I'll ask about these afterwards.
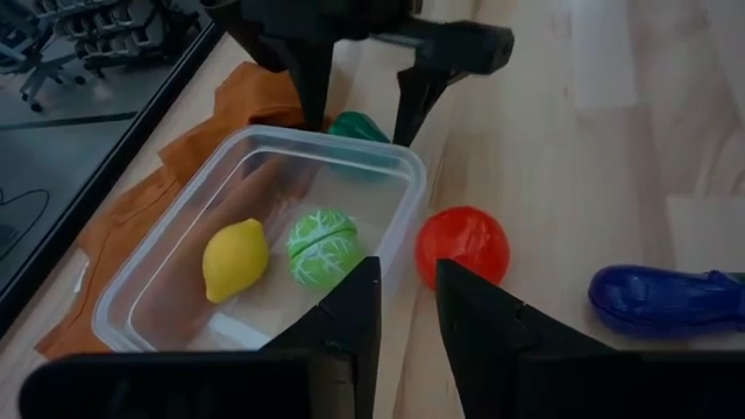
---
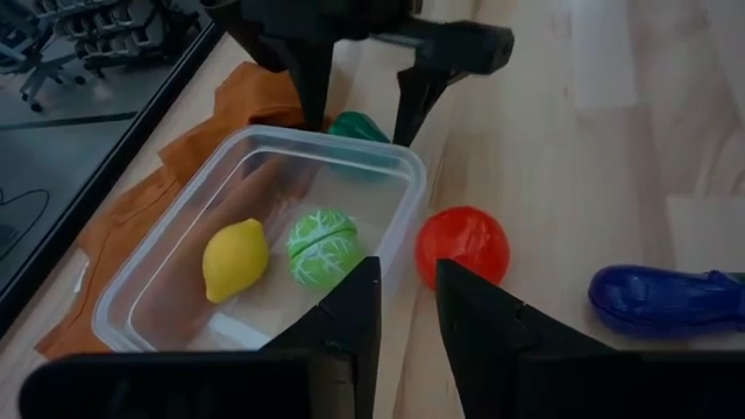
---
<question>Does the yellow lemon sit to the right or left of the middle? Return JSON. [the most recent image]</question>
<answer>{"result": "left"}</answer>
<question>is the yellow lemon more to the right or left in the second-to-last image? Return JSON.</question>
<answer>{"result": "left"}</answer>
